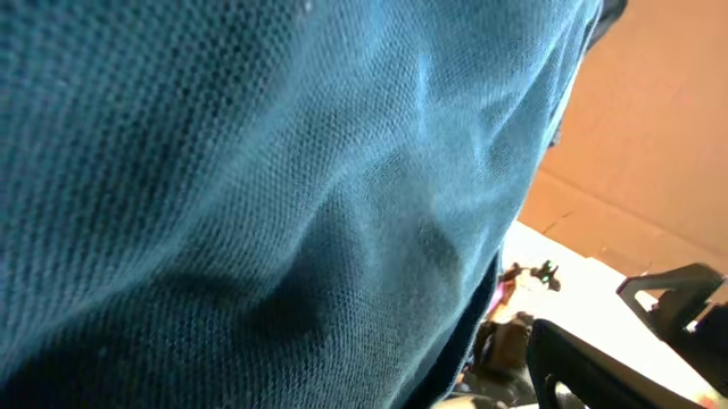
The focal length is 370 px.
Does the end effector need a leftward or rightward shift to align with the dull-blue garment at column 274, row 152?
left
Is the dull-blue garment at column 274, row 152 higher or lower than the gripper's aim point in the wrist camera, and by what distance? I need it in inches.
up by 2.1 in
Looking at this photo, what's the depth of the dull-blue garment at column 274, row 152? I need it in inches.
2.5 in
